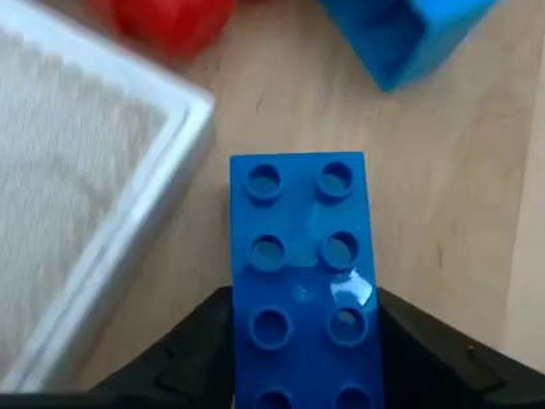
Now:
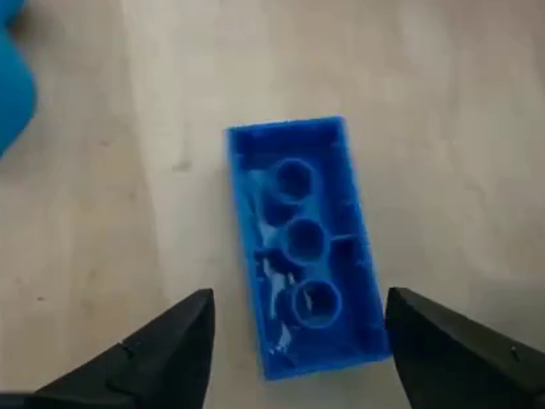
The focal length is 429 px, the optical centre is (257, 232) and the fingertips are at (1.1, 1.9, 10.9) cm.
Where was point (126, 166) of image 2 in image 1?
[511, 144]
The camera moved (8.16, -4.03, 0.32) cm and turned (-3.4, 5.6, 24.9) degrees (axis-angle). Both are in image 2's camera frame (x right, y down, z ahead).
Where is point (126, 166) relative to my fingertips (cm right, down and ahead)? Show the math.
Match in image 1: (511, 144)
Lens distortion: small
With the camera's turn undone = (511, 144) rotated by (3.4, -5.6, -24.9) degrees = (400, 34)
Shift in x = 400 - 126 = 274 px
Pixels from centre = 400 - 257 = 143 px
Depth = (focal length · move right - pixels from centre · move ahead) / shift = (429 · 8.16 - 143 · 0.32) / 274 = (3500.64 - 45.76) / 274 = 3454.88 / 274 = 12.6 cm
Right of the camera = (x - centre x) · depth / focal length = (126 - 257) · 12.6 / 429 = -3.8 cm
Down from the camera = (y - centre y) · depth / focal length = (166 - 232) · 12.6 / 429 = -1.9 cm
From the fingertips = (right, down, depth) - fingertips = (-3.8, -1.9, 12.6) - (1.1, 1.9, 10.9) = (-4.9, -3.8, 1.7) cm
Would the fingertips close on that exact spot? no
